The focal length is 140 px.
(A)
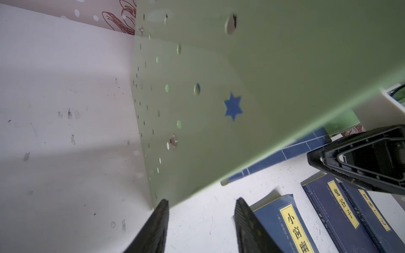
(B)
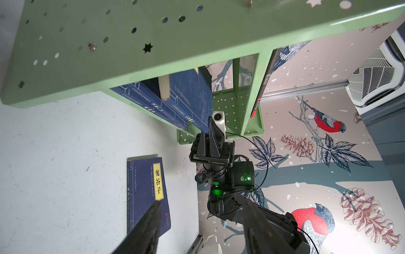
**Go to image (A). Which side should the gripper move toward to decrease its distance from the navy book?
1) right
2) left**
1)

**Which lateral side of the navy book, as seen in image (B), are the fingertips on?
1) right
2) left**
1)

